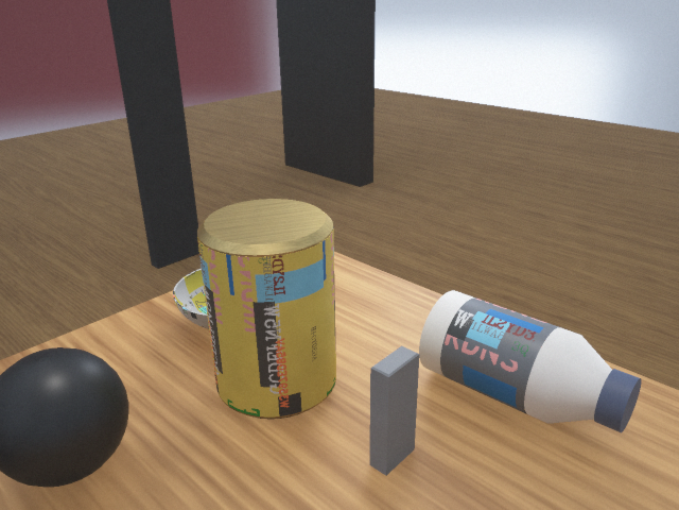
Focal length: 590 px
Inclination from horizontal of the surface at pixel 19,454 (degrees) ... 78
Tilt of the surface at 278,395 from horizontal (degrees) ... 90
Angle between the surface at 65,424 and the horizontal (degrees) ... 63
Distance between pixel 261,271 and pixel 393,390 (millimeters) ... 86
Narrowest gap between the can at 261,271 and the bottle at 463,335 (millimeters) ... 50
